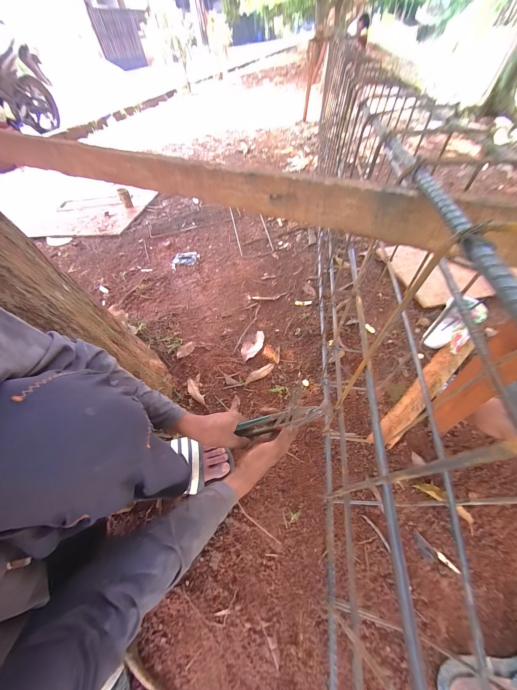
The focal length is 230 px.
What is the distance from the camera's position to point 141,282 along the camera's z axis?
3.250ft

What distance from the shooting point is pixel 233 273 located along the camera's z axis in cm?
100.0

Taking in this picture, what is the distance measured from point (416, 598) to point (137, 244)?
1561mm

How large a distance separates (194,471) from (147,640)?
28.1 cm

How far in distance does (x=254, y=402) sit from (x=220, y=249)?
2.630 ft

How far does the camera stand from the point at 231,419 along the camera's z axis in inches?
17.82

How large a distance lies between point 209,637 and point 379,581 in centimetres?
33.2

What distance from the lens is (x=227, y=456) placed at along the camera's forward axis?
541 mm

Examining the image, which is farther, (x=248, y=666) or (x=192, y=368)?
(x=192, y=368)

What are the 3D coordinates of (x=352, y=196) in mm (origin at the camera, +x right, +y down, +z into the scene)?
(92, -146, 226)

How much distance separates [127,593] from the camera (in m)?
0.28

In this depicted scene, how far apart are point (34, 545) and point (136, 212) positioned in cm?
168.1

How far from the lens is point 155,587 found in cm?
28.8

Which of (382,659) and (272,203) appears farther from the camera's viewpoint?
(382,659)

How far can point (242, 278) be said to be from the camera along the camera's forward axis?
978mm

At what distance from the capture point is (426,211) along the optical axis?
0.728ft

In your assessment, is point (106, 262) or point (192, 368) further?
point (106, 262)

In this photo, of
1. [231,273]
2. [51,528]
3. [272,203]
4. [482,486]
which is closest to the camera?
[51,528]

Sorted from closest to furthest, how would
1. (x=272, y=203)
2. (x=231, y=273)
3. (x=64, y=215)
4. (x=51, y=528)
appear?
(x=51, y=528) < (x=272, y=203) < (x=231, y=273) < (x=64, y=215)

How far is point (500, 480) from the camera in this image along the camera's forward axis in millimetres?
522

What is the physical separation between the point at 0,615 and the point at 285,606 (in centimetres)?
45.9

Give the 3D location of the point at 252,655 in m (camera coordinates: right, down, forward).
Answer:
(-0.010, 0.544, 0.404)

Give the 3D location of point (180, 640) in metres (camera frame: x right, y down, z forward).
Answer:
(-0.141, 0.535, 0.418)
